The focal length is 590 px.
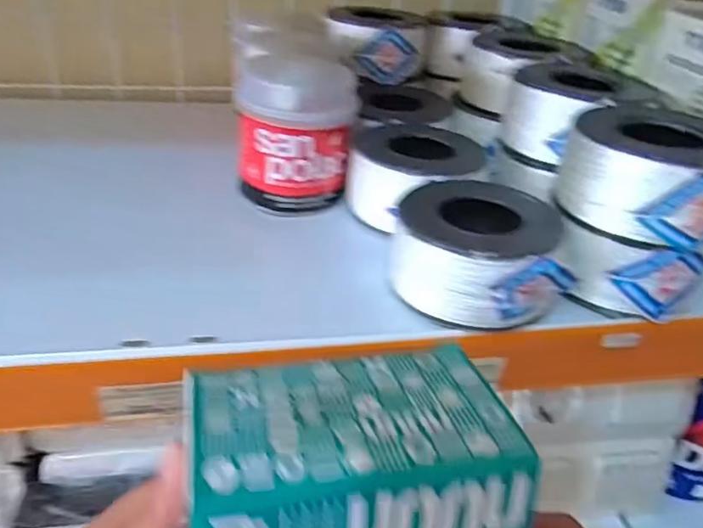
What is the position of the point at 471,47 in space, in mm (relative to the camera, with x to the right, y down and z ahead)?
(90, -162, 451)

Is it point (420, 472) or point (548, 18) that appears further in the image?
point (548, 18)

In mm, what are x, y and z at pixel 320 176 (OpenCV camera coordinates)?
(-19, -54, 365)

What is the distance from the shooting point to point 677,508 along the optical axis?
497 mm

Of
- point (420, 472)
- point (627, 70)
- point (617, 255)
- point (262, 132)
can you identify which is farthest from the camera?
point (627, 70)

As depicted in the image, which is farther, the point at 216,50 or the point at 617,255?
the point at 216,50

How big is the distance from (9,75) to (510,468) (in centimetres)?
53.4

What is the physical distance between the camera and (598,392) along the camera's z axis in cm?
41.6

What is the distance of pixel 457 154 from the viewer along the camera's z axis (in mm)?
366

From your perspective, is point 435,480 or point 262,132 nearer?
point 435,480

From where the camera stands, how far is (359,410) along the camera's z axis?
154 mm

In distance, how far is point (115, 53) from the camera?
510 millimetres

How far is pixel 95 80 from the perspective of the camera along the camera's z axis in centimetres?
51.8

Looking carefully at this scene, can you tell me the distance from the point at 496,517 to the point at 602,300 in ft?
0.617

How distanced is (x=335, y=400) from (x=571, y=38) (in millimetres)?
413

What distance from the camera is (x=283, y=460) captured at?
0.447ft

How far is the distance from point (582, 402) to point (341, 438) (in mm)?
325

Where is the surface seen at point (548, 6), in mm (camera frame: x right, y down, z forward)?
(161, -212, 494)

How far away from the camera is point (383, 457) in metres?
0.139

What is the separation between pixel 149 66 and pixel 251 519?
48.2cm

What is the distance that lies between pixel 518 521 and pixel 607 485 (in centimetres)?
35.1

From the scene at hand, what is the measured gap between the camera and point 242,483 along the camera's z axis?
13.0cm

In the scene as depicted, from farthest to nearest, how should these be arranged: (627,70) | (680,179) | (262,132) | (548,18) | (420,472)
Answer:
1. (548,18)
2. (627,70)
3. (262,132)
4. (680,179)
5. (420,472)
